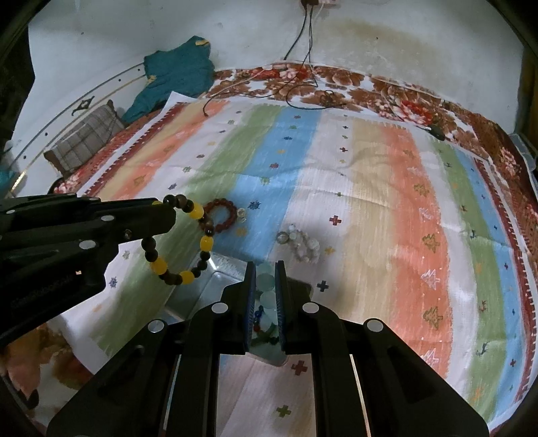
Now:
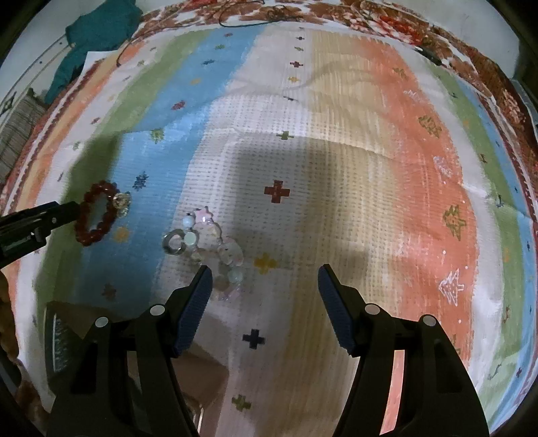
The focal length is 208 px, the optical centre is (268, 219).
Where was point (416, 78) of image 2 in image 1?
[420, 156]
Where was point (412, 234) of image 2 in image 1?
[402, 246]
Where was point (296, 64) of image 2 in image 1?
[343, 149]
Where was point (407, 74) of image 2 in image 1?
[414, 153]
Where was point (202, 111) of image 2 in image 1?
[293, 173]
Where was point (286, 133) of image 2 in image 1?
[339, 193]
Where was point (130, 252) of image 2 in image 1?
[249, 241]
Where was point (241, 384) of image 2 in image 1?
hidden
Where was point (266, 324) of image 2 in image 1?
[329, 278]
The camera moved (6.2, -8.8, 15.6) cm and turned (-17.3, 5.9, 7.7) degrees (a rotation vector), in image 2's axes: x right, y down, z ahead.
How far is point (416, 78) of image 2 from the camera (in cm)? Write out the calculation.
In image 1: (420, 156)
Lens distortion: too large to triangulate
Estimated depth: about 24.1 cm
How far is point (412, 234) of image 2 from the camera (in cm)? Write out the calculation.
In image 1: (402, 246)
Lens distortion: too large to triangulate
Estimated depth: about 15.1 cm
